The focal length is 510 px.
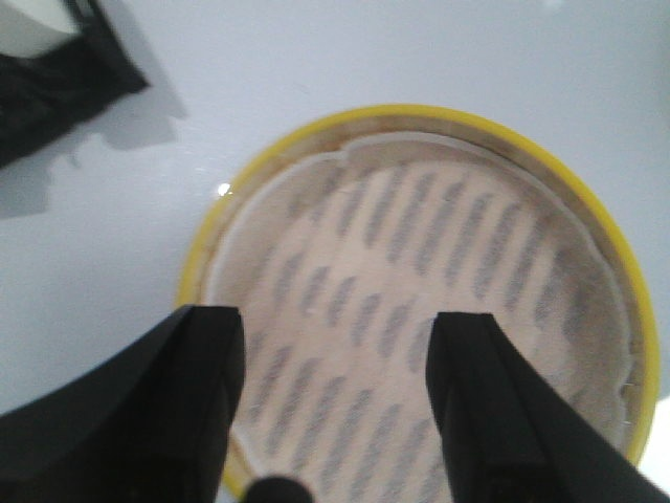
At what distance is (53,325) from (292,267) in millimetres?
227

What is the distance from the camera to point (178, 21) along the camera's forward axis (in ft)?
1.422

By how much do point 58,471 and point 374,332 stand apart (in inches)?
8.35

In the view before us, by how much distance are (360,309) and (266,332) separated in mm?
51

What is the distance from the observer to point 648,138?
0.357 m

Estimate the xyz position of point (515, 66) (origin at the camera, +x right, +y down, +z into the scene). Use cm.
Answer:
(13.3, -12.0, 38.4)

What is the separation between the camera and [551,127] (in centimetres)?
36.9

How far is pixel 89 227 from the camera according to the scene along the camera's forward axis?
40.4 cm

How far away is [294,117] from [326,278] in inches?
6.78

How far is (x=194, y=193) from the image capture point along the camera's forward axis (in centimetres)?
39.9

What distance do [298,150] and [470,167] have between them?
9.2 cm

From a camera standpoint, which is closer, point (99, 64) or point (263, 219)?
point (263, 219)

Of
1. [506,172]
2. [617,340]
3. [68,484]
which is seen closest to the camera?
[68,484]

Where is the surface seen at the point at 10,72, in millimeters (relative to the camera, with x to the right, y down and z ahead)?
(-259, -124, 413)

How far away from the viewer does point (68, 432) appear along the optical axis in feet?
0.220

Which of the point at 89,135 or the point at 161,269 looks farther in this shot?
the point at 89,135

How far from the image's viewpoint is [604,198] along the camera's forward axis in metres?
0.353

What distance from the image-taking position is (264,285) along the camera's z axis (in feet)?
0.909

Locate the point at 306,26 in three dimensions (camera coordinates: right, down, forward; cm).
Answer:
(-2.4, -16.2, 41.6)

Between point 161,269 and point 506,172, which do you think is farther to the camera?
point 161,269

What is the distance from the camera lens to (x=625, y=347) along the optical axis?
0.782 ft

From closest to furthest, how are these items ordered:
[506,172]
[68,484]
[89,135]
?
[68,484] < [506,172] < [89,135]
